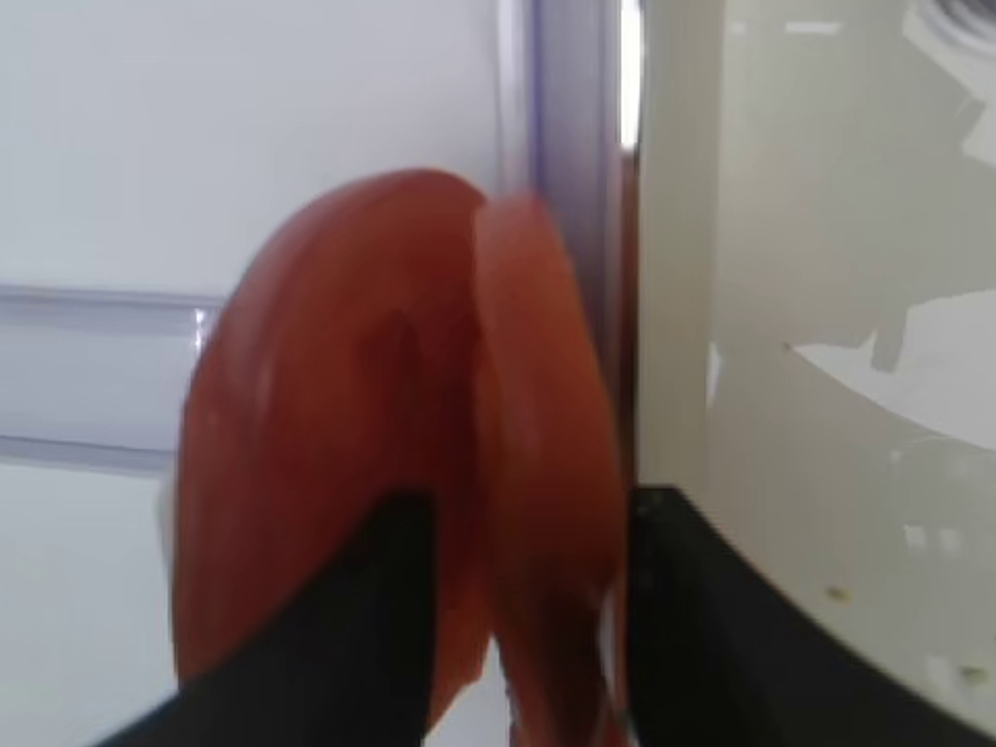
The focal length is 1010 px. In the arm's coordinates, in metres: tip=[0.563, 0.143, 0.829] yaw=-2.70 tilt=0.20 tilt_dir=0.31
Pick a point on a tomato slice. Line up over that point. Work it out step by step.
Tomato slice: at (547, 416)
Going straight down, the gripper lands at: (532, 560)
Gap right in the image ≈ 0.003 m
Gap up in the image ≈ 0.025 m
Image right, in the arm's axes = (cos(yaw), sin(yaw)) = (cos(-2.70), sin(-2.70)) = (-0.904, -0.427)
Image up, in the arm's axes = (-sin(yaw), cos(yaw)) = (0.427, -0.904)
Move = gap right × image right + gap up × image up = 0.003 × (-0.904, -0.427) + 0.025 × (0.427, -0.904) = (0.008, -0.024) m
Target = tip + move = (0.563, 0.143) + (0.008, -0.024) = (0.571, 0.119) m
Length of the move = √(0.008² + (-0.024)²) = 0.025 m
Already lined up (within 0.02 m)? 0.025 ≥ 0.02, so no
